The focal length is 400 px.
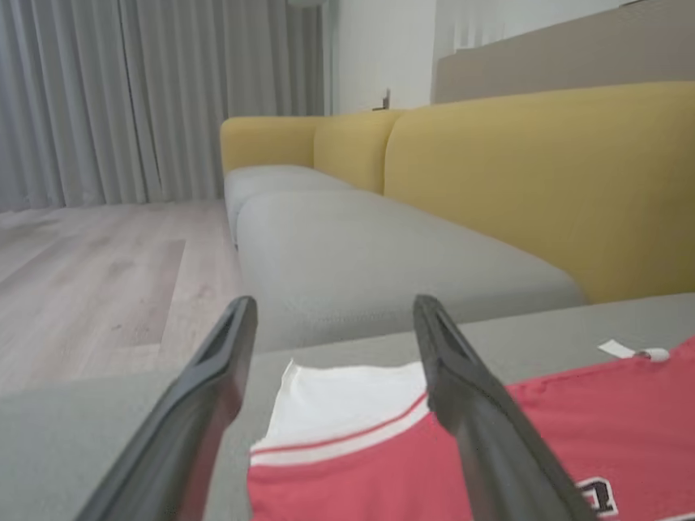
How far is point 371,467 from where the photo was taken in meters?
0.239

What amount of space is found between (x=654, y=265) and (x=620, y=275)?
5.2 cm

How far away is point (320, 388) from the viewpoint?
32.7cm

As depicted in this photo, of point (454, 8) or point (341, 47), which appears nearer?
point (454, 8)

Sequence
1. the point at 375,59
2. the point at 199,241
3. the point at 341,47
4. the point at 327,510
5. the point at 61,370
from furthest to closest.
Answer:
the point at 341,47 → the point at 375,59 → the point at 199,241 → the point at 61,370 → the point at 327,510

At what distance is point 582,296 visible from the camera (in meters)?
0.722

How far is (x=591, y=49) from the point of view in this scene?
105.6 centimetres

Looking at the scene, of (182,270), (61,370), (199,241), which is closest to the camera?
(61,370)

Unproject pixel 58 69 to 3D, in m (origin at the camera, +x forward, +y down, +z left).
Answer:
(2.817, -1.406, 2.111)

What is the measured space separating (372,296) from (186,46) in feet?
10.669

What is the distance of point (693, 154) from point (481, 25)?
1.433 m

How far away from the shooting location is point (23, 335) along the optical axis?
3.712 feet

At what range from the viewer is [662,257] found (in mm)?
675

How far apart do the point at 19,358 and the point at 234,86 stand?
2.803m

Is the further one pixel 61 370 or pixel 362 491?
pixel 61 370

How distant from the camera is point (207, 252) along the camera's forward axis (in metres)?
1.942

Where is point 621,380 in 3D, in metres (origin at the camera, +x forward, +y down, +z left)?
(0.325, 0.099, -0.226)

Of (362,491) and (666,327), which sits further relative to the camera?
(666,327)

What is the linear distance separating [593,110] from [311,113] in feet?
9.957

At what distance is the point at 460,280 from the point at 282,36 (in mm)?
3276

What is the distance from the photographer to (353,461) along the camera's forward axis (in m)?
0.245

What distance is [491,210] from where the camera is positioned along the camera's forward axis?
1.013 m

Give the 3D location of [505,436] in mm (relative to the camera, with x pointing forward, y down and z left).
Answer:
(65, 29, -26)
